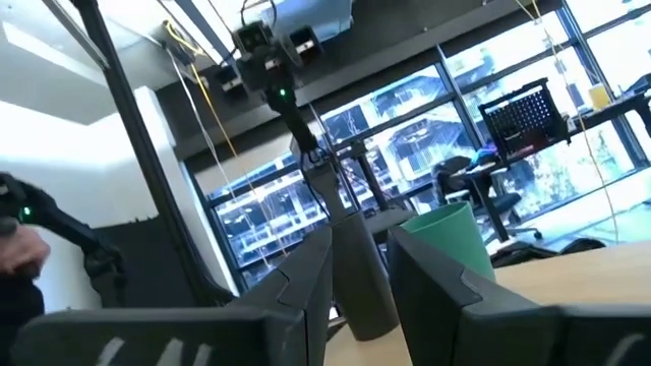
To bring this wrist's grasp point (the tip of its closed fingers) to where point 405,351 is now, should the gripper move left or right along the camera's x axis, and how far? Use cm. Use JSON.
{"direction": "right", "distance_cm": 5.8}

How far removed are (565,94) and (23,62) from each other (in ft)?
16.415

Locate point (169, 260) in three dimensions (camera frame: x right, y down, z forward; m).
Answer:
(-1.404, 0.670, 2.833)

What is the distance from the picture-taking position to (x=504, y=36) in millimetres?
3714

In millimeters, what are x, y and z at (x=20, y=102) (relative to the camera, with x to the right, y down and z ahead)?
(-2481, -647, 2602)

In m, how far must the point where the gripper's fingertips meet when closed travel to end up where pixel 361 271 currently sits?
0.263

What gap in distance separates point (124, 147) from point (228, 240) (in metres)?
1.400

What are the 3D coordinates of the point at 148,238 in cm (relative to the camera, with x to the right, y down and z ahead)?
(-160.4, 48.1, 285.7)

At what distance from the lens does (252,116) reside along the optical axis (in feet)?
11.579

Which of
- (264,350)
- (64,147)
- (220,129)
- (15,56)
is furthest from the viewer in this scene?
(220,129)

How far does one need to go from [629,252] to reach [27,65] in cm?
329.4

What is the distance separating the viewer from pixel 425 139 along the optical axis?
3719 mm

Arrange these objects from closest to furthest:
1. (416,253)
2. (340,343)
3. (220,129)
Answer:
1. (416,253)
2. (340,343)
3. (220,129)

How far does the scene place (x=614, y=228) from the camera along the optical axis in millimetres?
2915

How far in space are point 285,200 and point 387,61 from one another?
1.898 meters

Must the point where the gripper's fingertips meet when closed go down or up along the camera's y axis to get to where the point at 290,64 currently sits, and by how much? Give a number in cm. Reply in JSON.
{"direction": "up", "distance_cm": 20.8}

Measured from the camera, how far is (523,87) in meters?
2.290

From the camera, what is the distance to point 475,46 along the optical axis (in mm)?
3722

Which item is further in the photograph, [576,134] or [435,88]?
[435,88]

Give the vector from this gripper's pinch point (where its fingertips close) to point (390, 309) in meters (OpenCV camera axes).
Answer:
(0.055, 0.122, 0.257)

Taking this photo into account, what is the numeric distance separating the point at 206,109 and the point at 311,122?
114.0cm

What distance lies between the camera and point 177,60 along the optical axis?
327.4 centimetres

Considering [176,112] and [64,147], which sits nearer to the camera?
[64,147]

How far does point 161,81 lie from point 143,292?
2.131 m

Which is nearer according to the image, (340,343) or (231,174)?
(340,343)

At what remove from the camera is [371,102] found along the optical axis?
147.05 inches

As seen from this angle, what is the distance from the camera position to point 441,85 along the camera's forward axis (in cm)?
372.6
